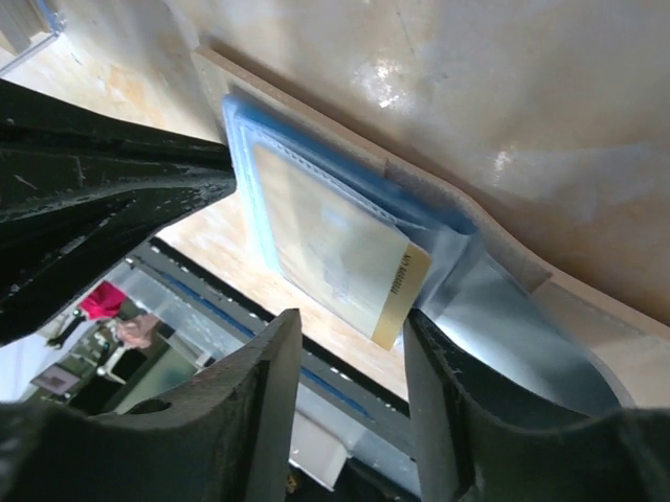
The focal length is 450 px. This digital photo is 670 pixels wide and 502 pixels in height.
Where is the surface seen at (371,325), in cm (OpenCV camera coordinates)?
(1.3, 2.7, 16.6)

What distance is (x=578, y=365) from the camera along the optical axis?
4.06 inches

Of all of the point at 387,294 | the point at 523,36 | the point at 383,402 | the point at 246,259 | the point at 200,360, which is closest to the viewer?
the point at 523,36

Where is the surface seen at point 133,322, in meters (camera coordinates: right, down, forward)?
(-1.394, 0.499, 3.225)

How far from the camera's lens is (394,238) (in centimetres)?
11.1

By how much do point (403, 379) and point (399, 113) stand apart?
0.183m

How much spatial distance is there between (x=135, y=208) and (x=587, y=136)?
0.113 metres

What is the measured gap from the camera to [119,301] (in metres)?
2.840

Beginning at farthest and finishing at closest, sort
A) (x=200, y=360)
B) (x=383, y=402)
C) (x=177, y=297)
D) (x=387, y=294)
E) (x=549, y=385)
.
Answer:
1. (x=200, y=360)
2. (x=177, y=297)
3. (x=383, y=402)
4. (x=387, y=294)
5. (x=549, y=385)

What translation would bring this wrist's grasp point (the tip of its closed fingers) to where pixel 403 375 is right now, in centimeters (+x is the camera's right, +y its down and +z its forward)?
(3.1, 4.6, 9.5)

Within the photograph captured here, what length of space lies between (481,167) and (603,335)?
0.046 metres

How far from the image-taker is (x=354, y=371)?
0.317 metres

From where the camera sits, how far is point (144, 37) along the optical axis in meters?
0.133

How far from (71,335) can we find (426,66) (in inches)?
131.78

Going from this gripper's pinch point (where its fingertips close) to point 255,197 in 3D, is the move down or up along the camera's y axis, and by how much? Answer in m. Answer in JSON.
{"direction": "up", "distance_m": 0.038}

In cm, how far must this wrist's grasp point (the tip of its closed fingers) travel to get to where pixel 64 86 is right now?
17.1

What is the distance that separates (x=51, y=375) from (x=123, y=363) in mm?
447

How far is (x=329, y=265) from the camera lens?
148 millimetres

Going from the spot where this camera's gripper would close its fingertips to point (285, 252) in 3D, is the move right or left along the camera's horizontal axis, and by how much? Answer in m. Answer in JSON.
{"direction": "left", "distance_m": 0.024}

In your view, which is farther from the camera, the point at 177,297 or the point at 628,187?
the point at 177,297

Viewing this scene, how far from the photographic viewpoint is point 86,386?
10.849 feet

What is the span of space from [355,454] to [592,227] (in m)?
0.669

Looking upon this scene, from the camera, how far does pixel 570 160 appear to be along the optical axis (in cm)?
7.6

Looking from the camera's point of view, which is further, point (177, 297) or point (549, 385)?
point (177, 297)

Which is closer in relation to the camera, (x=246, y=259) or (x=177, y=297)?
(x=246, y=259)

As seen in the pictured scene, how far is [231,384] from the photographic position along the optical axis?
0.085 metres

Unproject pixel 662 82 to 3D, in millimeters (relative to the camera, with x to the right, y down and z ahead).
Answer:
(44, -23, 58)
